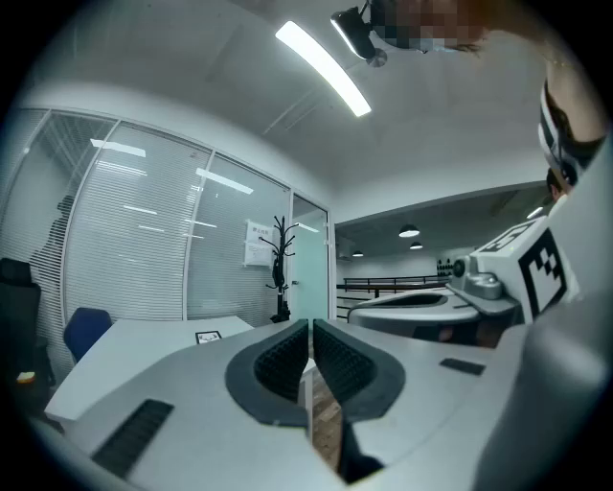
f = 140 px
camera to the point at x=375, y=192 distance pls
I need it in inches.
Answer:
about 86.3in
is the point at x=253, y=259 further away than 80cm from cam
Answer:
yes
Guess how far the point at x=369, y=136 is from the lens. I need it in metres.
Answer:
about 2.290m
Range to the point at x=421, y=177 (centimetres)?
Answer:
about 168.4cm
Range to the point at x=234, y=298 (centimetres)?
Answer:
about 123.1cm
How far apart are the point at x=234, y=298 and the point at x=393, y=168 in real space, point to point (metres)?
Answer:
about 2.893m
